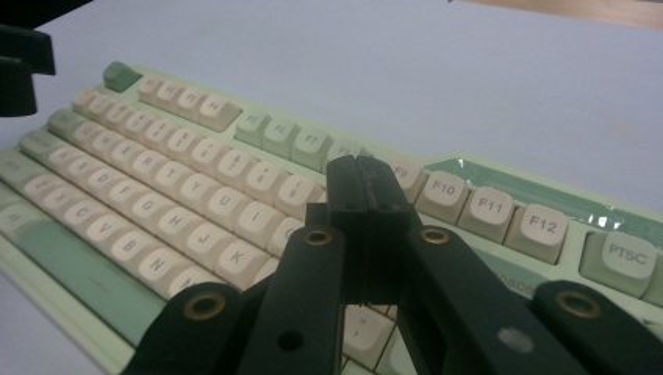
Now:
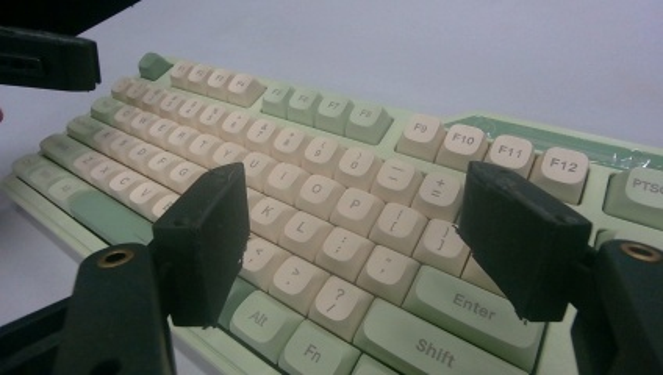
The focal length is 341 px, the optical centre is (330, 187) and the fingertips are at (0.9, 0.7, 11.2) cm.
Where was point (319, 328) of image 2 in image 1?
out of view
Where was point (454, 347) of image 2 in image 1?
out of view
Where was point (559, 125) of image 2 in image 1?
[538, 173]
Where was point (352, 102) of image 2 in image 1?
[331, 137]
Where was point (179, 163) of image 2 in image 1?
[143, 194]
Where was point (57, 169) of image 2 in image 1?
[7, 192]
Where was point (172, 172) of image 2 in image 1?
[136, 205]
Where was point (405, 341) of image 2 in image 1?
out of view
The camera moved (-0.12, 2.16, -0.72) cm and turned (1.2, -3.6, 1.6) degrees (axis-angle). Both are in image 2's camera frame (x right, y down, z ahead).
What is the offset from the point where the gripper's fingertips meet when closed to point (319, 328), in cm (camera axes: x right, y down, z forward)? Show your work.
Match in image 1: out of view, so can't triangulate
Depth by eye ≈ 11.2 cm
Right of the camera = (x − centre x) × depth ÷ focal length = (319 − 330) × 11.2 ÷ 341 = -0.4 cm
Down from the camera = (y − centre y) × depth ÷ focal length = (328 − 187) × 11.2 ÷ 341 = 4.6 cm
From the fingertips = (right, down, depth) − fingertips = (-0.4, 4.6, 11.2) − (0.9, 0.7, 11.2) = (-1.3, 3.9, 0.0) cm
Is that point where the fingertips would close? no
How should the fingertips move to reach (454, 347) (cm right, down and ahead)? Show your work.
Match in image 1: out of view, so can't triangulate
Depth by eye ≈ 9.9 cm
Right of the camera = (x − centre x) × depth ÷ focal length = (454 − 330) × 9.9 ÷ 341 = 3.6 cm
Down from the camera = (y − centre y) × depth ÷ focal length = (347 − 187) × 9.9 ÷ 341 = 4.6 cm
From the fingertips = (right, down, depth) − fingertips = (3.6, 4.6, 9.9) − (0.9, 0.7, 11.2) = (2.7, 3.9, -1.3) cm
Is that point where the fingertips would close? no
